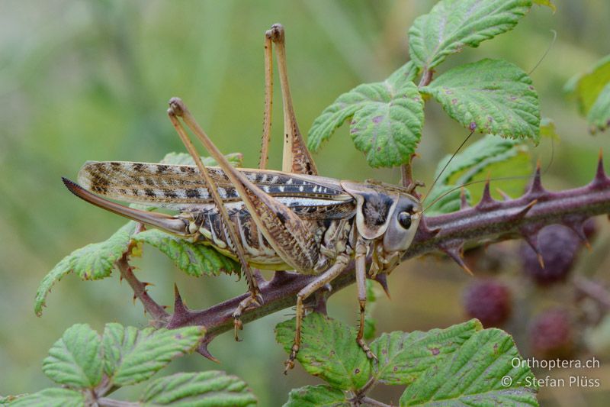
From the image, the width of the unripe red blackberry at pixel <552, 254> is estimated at 10 mm.
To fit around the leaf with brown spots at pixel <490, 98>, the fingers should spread 10 mm.
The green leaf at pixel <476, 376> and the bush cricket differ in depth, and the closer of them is the green leaf.
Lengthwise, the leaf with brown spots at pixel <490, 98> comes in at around 15 mm.
